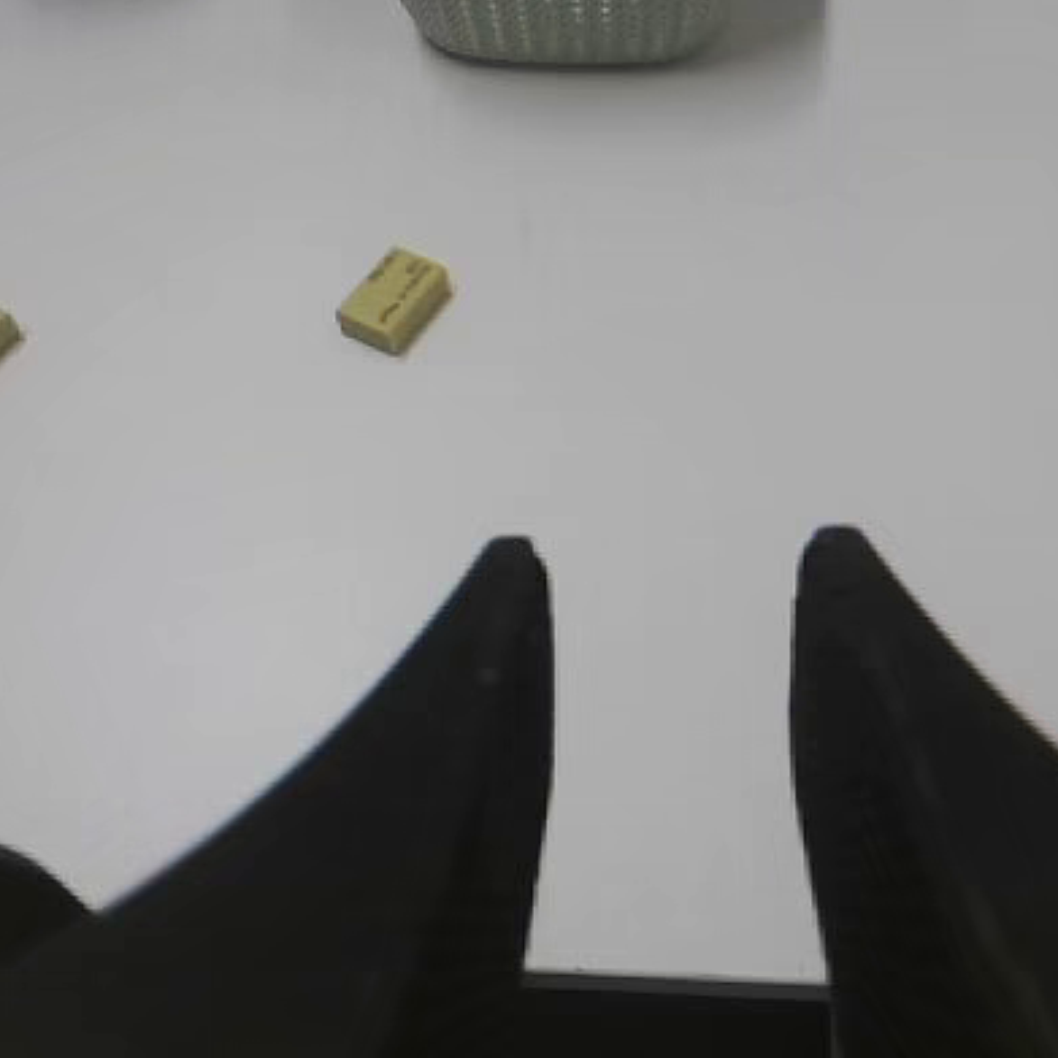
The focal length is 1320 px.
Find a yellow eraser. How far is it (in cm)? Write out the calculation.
Location: (396, 301)
Endpoints: (363, 340), (428, 260)
Size in pixels = √((428 − 363)² + (340 − 260)²) = 103 px
Real size ≈ 3.3 cm
Distance = focal length × real size / size in pixels = 1320 × 3.3 / 103 = 42.3 cm
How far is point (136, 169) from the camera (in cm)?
45.8
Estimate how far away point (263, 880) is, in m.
0.07
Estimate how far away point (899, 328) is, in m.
0.42
